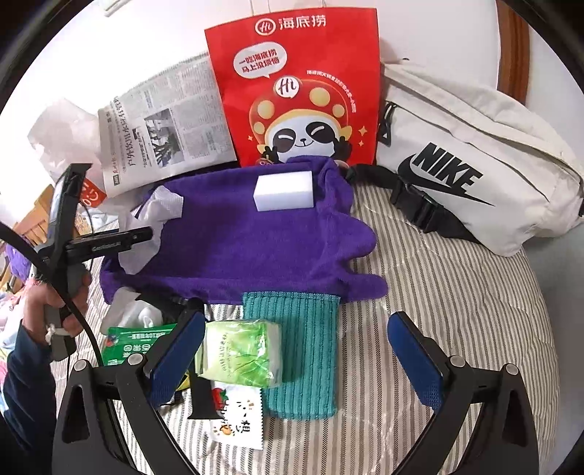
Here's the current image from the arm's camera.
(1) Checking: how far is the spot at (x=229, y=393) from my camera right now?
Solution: It's roughly 0.161 m from the lens.
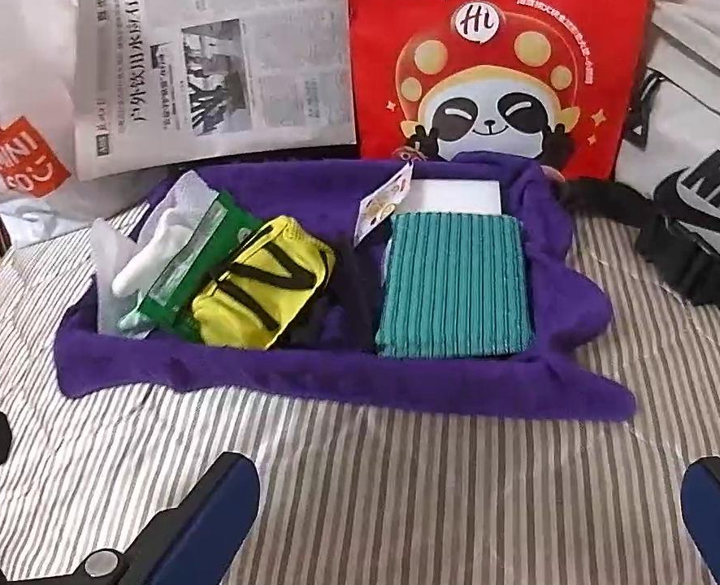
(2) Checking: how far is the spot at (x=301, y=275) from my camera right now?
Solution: It's roughly 0.347 m from the lens.
